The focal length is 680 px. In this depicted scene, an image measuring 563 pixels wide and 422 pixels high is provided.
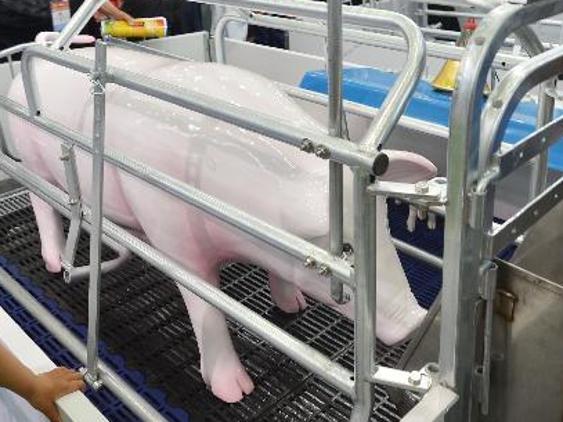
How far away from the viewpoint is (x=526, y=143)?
1.29 meters

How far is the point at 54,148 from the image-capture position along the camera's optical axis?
8.07 ft

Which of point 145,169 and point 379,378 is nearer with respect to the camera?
point 379,378

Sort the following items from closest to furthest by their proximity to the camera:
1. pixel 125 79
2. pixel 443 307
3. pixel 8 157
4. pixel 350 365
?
1. pixel 443 307
2. pixel 125 79
3. pixel 350 365
4. pixel 8 157

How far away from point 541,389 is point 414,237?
1.64 metres

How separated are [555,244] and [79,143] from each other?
4.27 ft

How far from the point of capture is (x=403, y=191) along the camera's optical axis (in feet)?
3.95

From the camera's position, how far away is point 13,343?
1587 mm

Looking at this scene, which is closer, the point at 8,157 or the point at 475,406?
the point at 475,406

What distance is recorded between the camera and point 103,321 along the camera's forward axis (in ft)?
8.20

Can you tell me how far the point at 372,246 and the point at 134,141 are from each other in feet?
3.47

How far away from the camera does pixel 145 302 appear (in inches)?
102

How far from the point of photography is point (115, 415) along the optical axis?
7.01 feet

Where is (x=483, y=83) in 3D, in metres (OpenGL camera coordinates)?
(0.34, 0.22, -1.13)

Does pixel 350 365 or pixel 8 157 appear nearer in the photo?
pixel 350 365

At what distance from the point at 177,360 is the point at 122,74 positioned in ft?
3.33

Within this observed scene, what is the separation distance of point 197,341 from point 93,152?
775mm

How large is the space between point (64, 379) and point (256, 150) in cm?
73

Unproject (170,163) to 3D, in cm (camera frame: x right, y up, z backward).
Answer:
(-33, 14, -201)

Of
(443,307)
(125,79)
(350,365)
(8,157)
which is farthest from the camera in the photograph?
(8,157)

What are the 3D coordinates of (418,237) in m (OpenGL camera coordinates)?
(0.60, -0.11, -3.00)

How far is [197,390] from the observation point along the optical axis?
2183 millimetres

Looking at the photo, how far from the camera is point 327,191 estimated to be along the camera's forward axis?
1.70 metres
